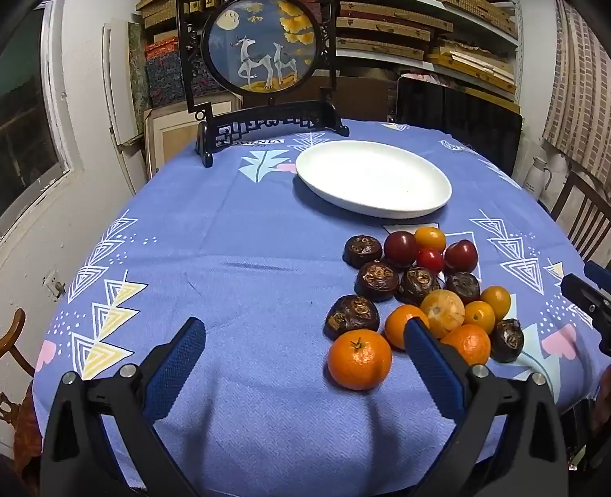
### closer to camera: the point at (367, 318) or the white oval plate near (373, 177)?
The point at (367, 318)

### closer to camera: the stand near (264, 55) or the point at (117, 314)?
The point at (117, 314)

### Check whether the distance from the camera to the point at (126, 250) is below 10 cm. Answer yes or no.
No

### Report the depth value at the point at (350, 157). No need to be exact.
Around 45 cm

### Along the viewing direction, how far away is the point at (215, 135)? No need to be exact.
Around 50 cm

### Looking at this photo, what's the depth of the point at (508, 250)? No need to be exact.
Around 27 cm

